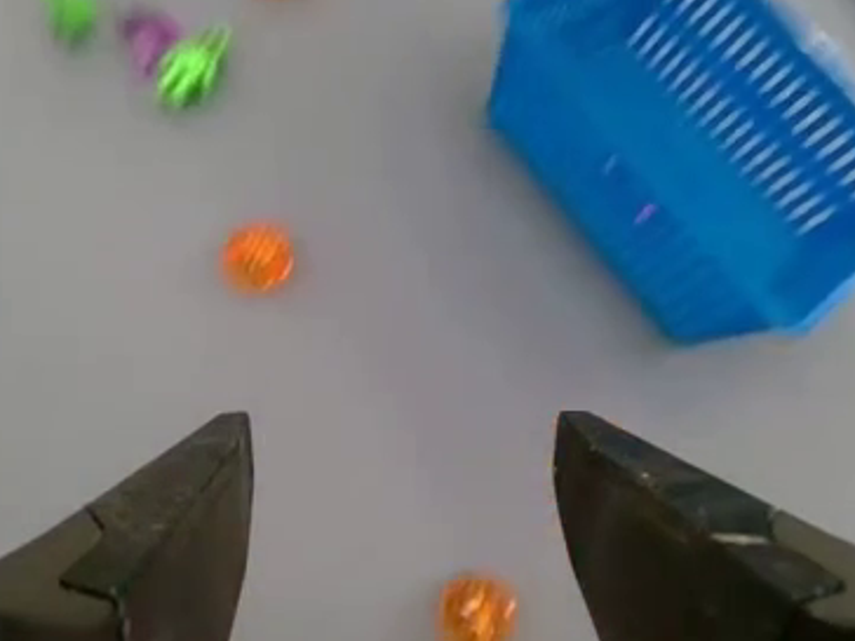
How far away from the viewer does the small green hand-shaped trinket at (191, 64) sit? 287mm
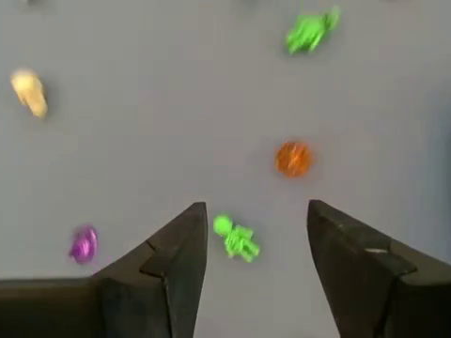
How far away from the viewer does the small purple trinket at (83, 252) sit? 197mm
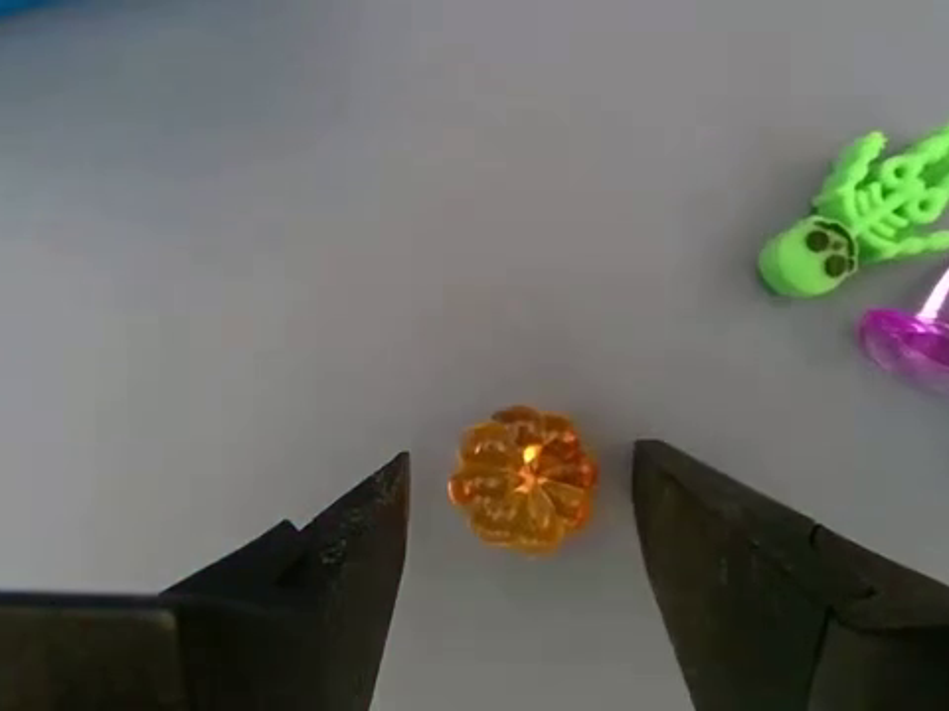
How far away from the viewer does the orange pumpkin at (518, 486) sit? 101mm
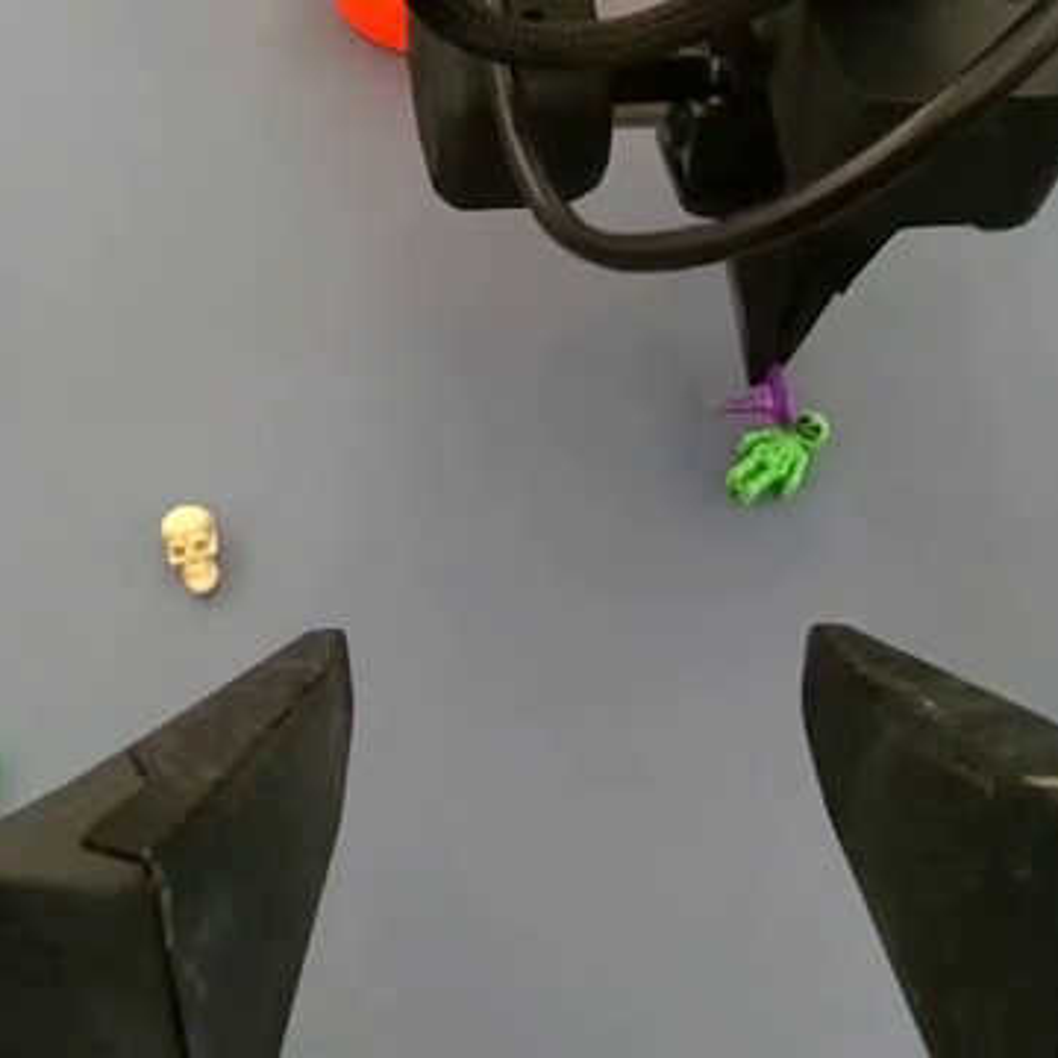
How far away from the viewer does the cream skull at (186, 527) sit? 258mm
